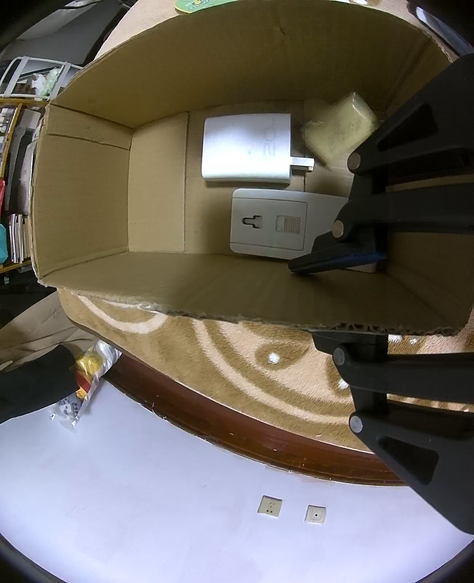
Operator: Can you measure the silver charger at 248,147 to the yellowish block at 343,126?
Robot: 3.0 inches
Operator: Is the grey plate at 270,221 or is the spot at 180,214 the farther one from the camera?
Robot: The spot at 180,214
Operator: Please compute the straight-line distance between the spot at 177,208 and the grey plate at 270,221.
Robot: 3.3 inches
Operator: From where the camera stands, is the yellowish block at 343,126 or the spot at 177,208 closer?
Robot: The yellowish block at 343,126
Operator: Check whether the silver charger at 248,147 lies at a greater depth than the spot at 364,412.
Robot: Yes
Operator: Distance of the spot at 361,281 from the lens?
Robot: 4.5 inches
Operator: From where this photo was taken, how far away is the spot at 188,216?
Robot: 7.1 inches
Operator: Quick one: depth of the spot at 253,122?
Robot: 4.8 inches
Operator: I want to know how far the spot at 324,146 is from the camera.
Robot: 5.1 inches
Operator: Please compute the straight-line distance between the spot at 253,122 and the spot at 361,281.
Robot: 5.0 inches
